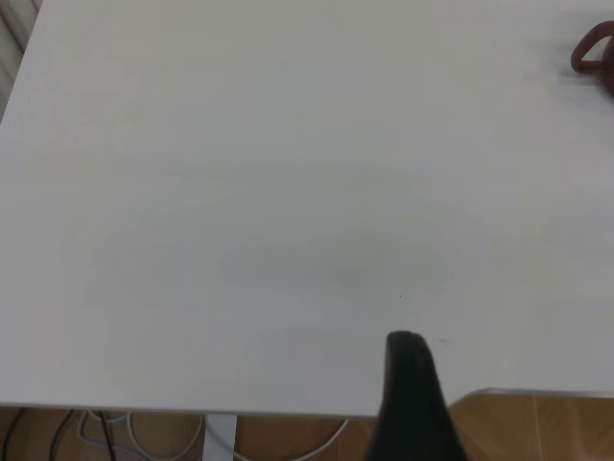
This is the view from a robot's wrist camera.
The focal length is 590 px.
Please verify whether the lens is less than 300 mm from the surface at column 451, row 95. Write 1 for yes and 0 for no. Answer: 0
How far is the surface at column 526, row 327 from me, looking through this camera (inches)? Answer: 18.1 in
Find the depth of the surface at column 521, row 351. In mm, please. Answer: 451 mm
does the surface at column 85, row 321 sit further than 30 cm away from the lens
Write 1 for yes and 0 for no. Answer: 1
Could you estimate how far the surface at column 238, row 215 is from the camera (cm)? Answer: 50.7 cm
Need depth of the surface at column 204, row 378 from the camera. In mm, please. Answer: 445 mm
